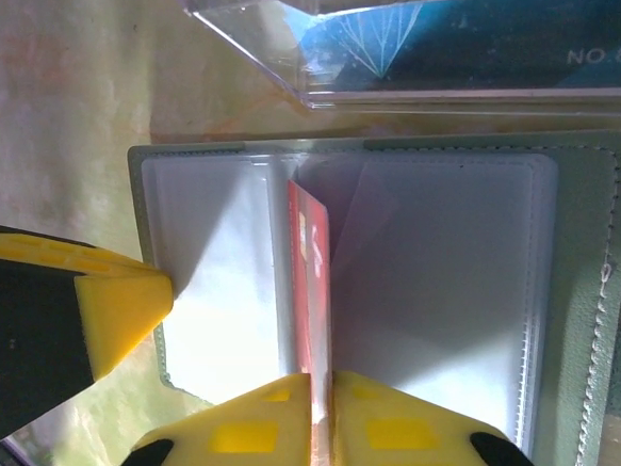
Looking at this photo, is the surface at (275, 244) or the surface at (485, 60) farther from where the picture was taken?
=> surface at (275, 244)
Looking at this photo, is the surface at (334, 403) or the surface at (71, 423) farther from where the picture was taken?
=> surface at (71, 423)
Looking at this photo, is the surface at (107, 426) or the surface at (209, 187) farther from where the picture was taken?
=> surface at (107, 426)
Is the surface at (496, 99) less than 16 centimetres out from the lens?
=> Yes.
